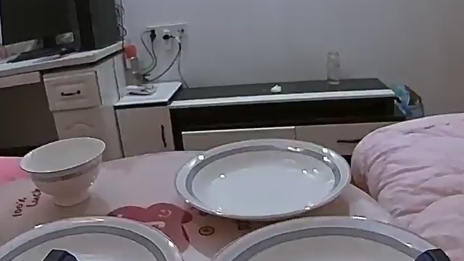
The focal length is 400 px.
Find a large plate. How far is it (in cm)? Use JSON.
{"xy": [260, 177], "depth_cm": 49.9}
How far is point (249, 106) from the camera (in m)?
2.169
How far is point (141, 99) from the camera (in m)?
2.129
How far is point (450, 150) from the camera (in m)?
0.789
